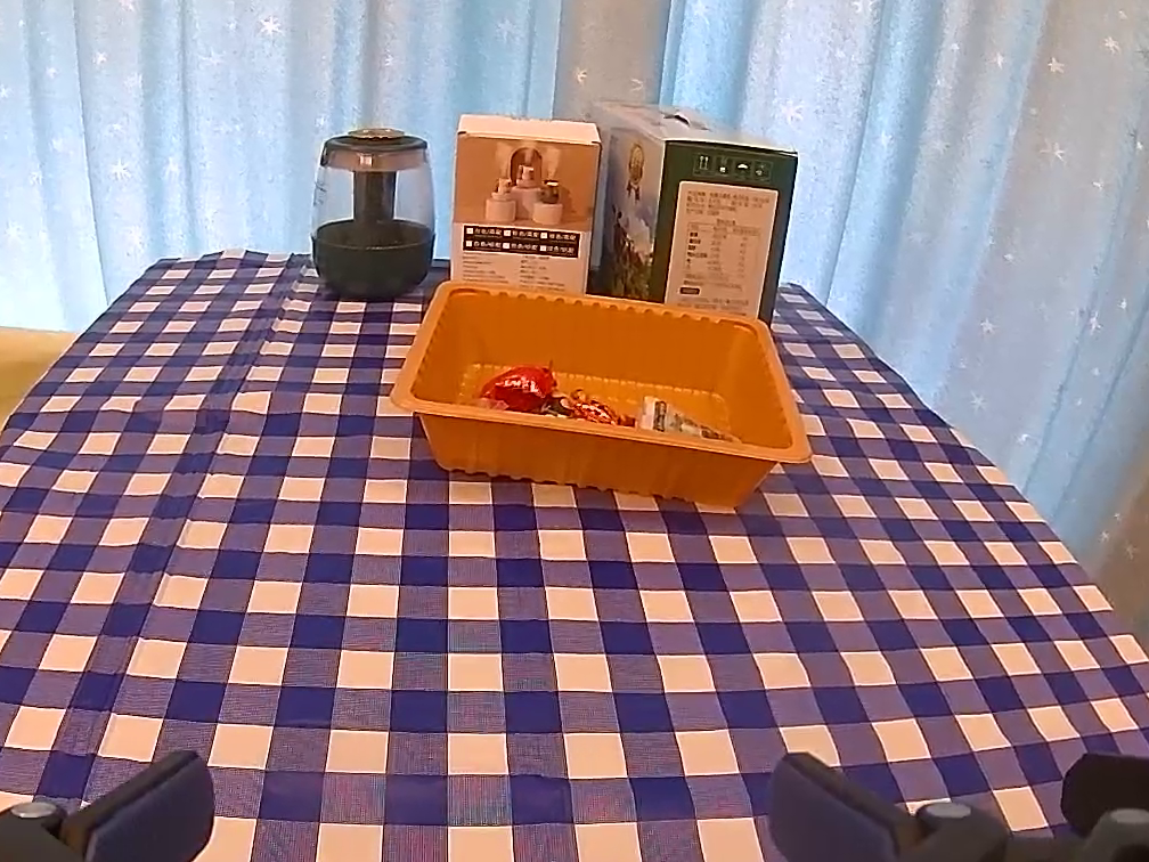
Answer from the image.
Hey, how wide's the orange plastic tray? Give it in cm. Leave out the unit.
26.9
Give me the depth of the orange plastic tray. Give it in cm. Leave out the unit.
68.0
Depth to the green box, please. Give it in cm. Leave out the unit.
67.0
